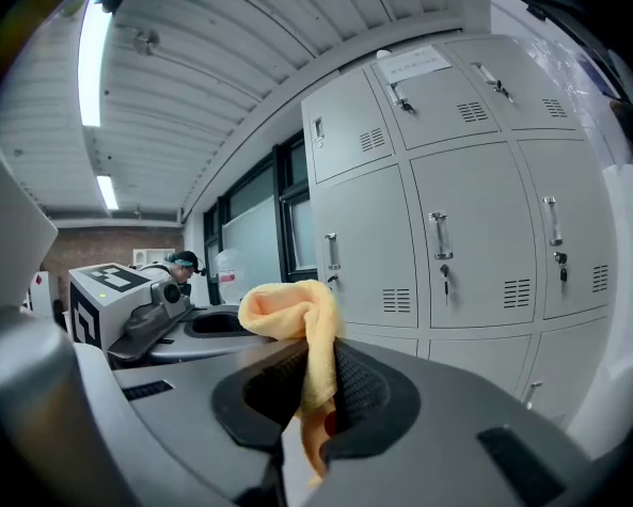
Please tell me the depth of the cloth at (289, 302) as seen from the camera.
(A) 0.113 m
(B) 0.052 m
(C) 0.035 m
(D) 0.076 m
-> (A) 0.113 m
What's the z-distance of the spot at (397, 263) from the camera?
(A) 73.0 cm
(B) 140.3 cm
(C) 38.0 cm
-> (C) 38.0 cm
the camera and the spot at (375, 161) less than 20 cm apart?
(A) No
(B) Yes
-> (A) No
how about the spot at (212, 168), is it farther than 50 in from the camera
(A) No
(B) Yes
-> (B) Yes
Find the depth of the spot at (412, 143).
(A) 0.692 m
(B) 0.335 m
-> (B) 0.335 m
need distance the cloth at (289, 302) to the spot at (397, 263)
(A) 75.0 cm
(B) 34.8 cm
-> (B) 34.8 cm
